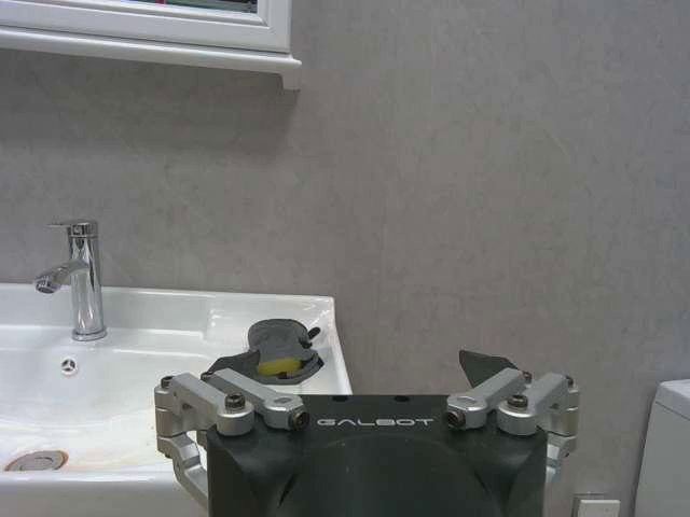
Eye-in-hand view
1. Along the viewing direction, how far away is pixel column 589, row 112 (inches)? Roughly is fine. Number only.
31
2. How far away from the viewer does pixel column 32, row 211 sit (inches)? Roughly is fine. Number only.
28
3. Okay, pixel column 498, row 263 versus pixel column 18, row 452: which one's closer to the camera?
pixel column 18, row 452
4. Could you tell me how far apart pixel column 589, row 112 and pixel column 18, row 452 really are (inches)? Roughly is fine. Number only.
43
